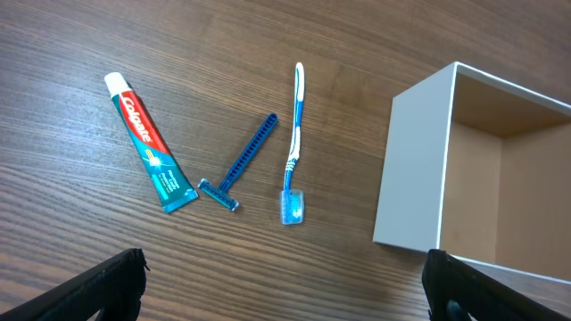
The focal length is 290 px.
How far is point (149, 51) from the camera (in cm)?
30.8
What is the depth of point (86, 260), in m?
0.263
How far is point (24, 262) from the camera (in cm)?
25.1
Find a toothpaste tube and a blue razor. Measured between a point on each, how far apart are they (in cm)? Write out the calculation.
Toothpaste tube: pixel (177, 193), depth ≈ 28.5 cm
Blue razor: pixel (217, 193), depth ≈ 29.3 cm
Difference across the image ≈ 3.8 cm
Depth difference = 29.3 − 28.5 = 0.8 cm
Total distance = √(difference across the image² + depth difference²) = √(3.8² + 0.8²) = 3.9 cm
